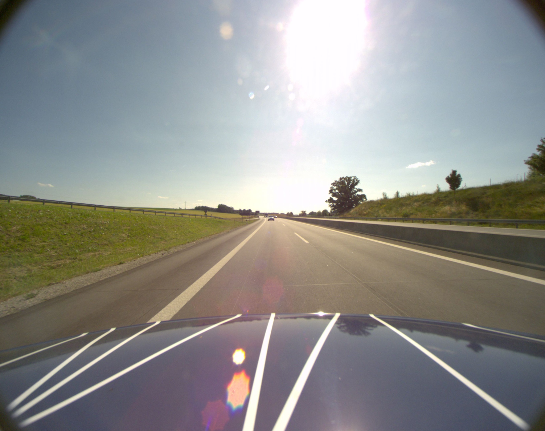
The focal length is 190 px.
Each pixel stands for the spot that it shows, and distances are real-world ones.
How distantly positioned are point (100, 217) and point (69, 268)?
7324mm

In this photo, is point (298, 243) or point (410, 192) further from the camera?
point (410, 192)

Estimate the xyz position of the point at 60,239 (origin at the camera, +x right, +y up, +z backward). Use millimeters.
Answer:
(-10459, -1054, -9398)

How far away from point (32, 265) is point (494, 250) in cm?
1567

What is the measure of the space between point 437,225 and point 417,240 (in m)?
19.4

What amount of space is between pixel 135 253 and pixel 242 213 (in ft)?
149

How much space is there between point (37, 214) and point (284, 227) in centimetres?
1979

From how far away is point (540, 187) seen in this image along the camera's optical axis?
70.4ft

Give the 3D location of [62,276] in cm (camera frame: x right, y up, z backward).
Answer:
(-753, -209, -683)

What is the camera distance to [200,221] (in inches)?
1210

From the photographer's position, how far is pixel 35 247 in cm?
811

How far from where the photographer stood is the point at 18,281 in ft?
20.3

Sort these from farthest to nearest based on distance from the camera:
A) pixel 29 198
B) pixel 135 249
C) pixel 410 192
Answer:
pixel 410 192 → pixel 29 198 → pixel 135 249

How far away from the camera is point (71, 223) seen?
11.0 m

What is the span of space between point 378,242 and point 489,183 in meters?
32.7

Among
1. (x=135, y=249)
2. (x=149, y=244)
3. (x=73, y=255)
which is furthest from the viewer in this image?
(x=149, y=244)

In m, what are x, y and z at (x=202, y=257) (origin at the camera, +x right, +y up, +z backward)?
(-3.01, -1.67, -8.08)

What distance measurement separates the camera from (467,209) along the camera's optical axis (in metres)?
25.7

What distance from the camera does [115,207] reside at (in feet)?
77.4

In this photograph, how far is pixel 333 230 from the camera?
60.6ft

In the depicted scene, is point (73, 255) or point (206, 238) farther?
point (206, 238)

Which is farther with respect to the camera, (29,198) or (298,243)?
(29,198)

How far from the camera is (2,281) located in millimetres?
6042
